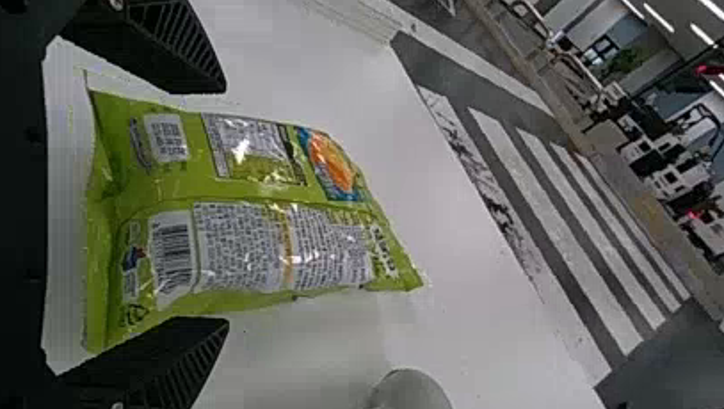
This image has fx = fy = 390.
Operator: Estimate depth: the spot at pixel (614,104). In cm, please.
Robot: 774.9
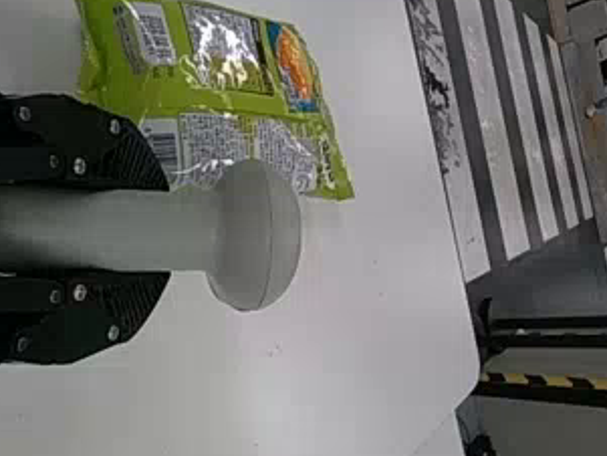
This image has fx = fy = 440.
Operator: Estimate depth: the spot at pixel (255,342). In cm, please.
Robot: 34.8
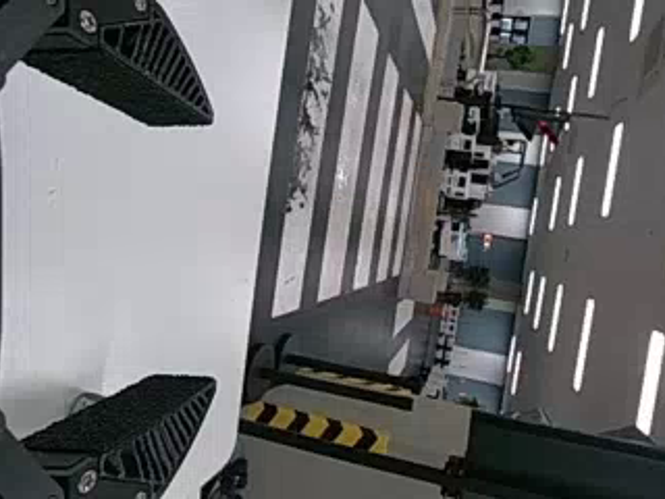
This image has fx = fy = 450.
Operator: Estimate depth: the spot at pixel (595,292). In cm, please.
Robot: 567.6
